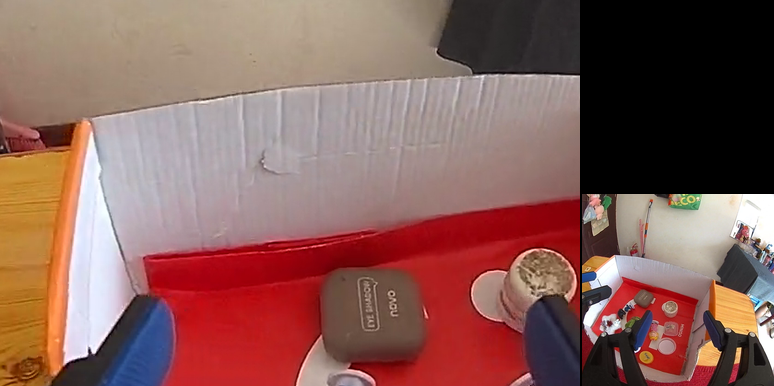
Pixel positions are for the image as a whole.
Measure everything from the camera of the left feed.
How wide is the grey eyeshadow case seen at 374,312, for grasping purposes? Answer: Approximately 49 mm.
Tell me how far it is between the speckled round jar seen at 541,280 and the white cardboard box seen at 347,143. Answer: Approximately 114 mm.
